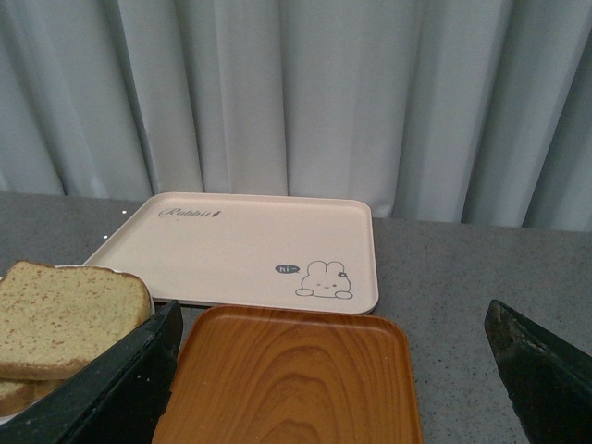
1. Next target the orange wood-grain tray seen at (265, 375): what gripper-frame move gets the fingertips there?
0.038 meters to the left / 0.228 meters down / 0.156 meters forward.
